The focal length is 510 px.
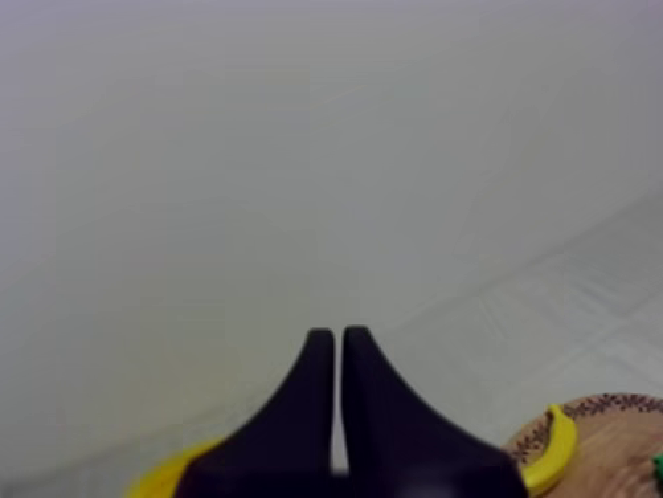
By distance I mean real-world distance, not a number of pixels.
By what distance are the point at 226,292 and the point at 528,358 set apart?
0.441 meters

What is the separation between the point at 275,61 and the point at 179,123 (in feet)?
0.466

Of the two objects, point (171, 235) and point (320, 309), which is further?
point (320, 309)

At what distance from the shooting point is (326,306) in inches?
29.76

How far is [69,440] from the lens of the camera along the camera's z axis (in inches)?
26.51

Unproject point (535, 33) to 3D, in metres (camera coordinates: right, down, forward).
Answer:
(0.327, -0.346, 0.724)

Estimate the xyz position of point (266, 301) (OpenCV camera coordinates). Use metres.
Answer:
(-0.091, 0.074, 0.717)

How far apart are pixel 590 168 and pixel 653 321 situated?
327mm

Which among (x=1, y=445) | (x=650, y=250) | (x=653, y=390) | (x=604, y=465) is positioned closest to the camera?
(x=604, y=465)

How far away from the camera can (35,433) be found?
648 millimetres

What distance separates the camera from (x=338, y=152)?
680 millimetres

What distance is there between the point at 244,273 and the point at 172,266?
3.89 inches

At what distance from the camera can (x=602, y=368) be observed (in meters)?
0.627

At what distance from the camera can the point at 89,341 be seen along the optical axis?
0.639 metres

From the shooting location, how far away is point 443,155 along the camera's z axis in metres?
0.741

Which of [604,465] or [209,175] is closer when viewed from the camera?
[604,465]

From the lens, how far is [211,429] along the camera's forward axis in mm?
715

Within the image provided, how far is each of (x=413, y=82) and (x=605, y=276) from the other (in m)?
0.470

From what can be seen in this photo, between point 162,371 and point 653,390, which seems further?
point 162,371

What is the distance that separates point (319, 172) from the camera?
680 millimetres

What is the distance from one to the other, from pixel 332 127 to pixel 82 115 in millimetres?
321

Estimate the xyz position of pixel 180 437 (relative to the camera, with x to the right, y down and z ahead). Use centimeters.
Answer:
(-22.8, 28.4, 71.3)

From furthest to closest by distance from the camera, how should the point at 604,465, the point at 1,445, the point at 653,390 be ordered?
the point at 1,445
the point at 653,390
the point at 604,465
